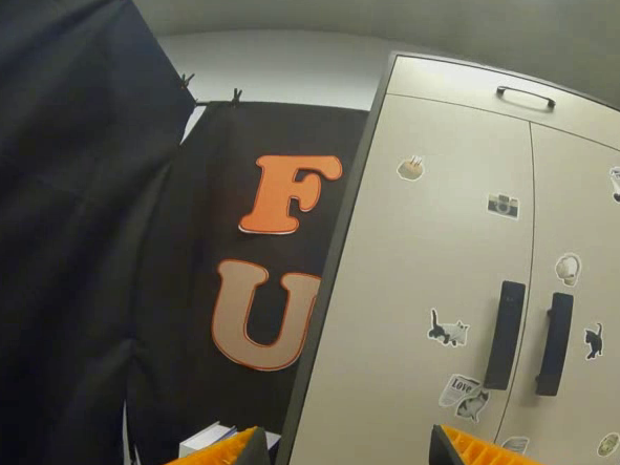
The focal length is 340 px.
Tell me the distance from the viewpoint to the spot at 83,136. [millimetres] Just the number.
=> 706
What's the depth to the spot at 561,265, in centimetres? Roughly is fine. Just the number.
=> 37
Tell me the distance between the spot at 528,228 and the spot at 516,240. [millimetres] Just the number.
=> 32
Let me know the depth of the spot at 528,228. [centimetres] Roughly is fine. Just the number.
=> 40
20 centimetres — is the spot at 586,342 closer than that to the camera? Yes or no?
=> No
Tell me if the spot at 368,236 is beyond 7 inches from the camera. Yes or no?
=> Yes
